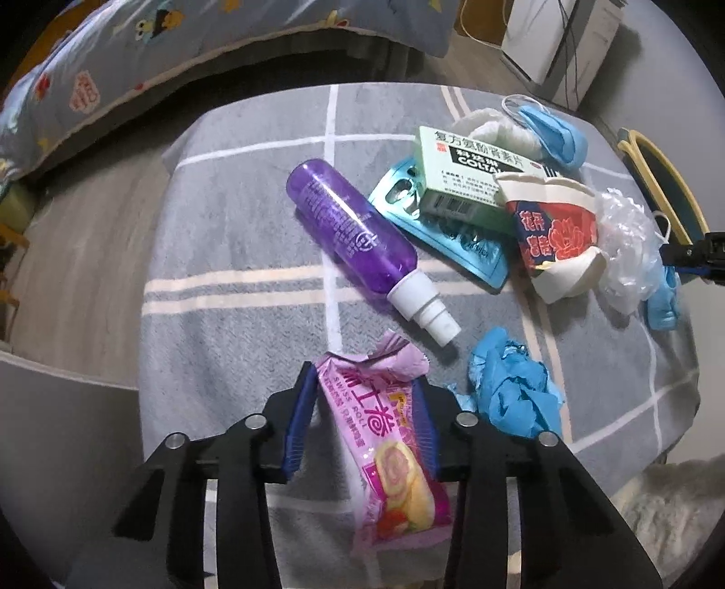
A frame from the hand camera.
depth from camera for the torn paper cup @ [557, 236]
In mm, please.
135
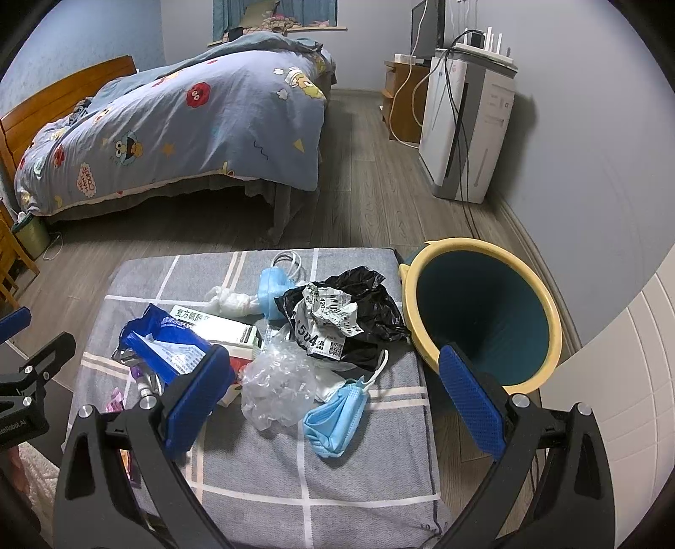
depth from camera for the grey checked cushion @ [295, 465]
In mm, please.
209
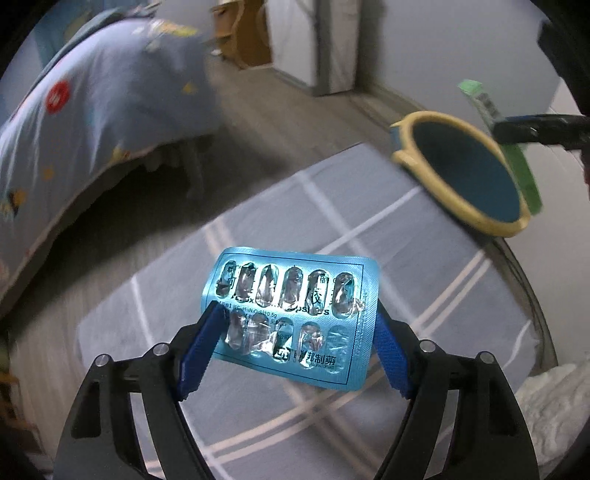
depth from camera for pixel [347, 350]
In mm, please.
95
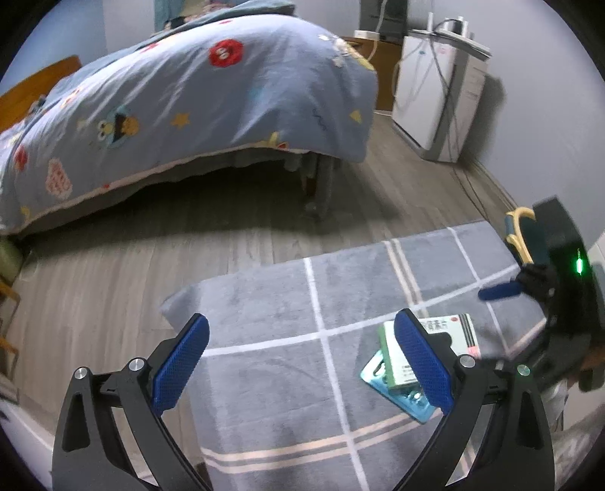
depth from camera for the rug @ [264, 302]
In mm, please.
260
